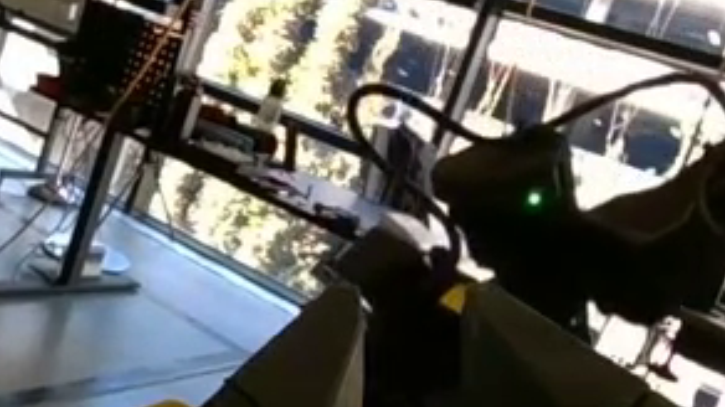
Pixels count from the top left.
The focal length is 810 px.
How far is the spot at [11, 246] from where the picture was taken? 335.1 cm
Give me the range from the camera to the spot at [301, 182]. 259.2 cm
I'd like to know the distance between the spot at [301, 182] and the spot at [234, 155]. 23.2 cm
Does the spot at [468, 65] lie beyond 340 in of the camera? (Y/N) N
